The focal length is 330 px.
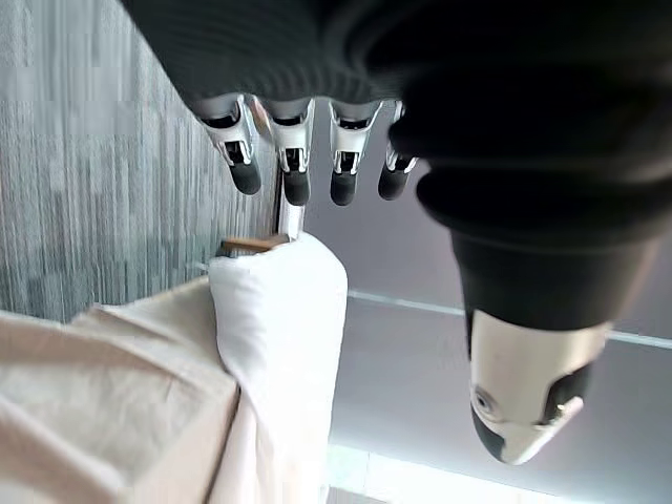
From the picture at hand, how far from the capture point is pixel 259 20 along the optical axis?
0.191 ft

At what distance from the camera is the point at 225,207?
1.245 metres

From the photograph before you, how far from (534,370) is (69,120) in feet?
2.787

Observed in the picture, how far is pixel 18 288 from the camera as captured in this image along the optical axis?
591mm

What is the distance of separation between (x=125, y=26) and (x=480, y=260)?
3.146 ft

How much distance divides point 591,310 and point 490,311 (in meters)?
0.017

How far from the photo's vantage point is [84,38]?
0.624 m

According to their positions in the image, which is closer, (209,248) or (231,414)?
(231,414)

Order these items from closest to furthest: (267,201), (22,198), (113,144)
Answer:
1. (22,198)
2. (113,144)
3. (267,201)

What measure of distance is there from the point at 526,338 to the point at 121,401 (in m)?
0.382

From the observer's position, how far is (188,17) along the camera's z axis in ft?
0.201

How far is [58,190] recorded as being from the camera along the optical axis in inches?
24.92

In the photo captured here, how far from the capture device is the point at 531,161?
5.0 centimetres

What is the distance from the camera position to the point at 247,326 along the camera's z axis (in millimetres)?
464

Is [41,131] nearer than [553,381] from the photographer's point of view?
No

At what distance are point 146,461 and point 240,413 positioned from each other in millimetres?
109

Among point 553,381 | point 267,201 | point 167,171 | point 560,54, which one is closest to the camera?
point 560,54

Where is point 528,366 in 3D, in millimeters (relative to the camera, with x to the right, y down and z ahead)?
(39, 20, 70)

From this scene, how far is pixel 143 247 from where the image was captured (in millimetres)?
874

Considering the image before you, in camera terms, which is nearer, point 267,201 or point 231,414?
point 231,414

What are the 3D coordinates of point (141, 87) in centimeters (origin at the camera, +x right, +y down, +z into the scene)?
(-47.1, -42.6, 77.5)

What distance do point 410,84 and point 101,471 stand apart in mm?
339

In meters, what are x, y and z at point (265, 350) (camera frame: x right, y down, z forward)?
(-0.106, 0.108, 0.447)
